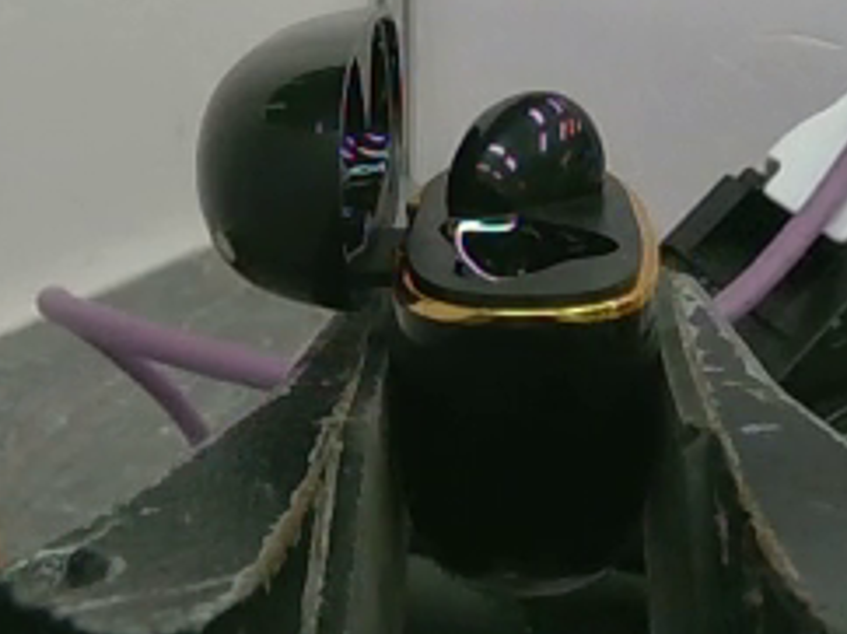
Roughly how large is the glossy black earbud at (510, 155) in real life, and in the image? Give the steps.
Actual size ≈ 1.5 cm
Edge pixels: (453, 166), (601, 138)
Size in the image = √((601 - 453)² + (166 - 138)²) = 151 px
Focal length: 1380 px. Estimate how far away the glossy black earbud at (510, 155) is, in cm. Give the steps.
Distance from the camera = focal length · actual size / size in the image = 1380 · 1.5 / 151 = 13.7 cm
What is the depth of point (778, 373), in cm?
29.0
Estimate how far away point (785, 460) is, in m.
0.097
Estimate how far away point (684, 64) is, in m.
0.986
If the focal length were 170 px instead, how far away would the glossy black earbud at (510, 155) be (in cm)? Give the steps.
Distance from the camera = focal length · actual size / size in the image = 170 · 1.5 / 151 = 1.7 cm
